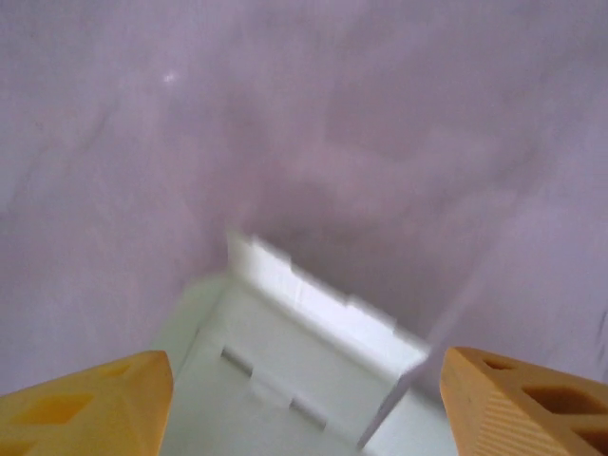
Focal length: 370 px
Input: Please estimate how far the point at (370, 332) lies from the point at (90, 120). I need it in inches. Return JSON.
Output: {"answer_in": 8.0}
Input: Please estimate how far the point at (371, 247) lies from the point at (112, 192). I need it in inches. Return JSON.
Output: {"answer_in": 6.2}
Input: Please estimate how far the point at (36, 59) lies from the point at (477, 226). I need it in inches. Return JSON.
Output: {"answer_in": 10.9}
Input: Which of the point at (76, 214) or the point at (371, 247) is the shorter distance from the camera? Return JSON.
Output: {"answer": "point at (371, 247)"}
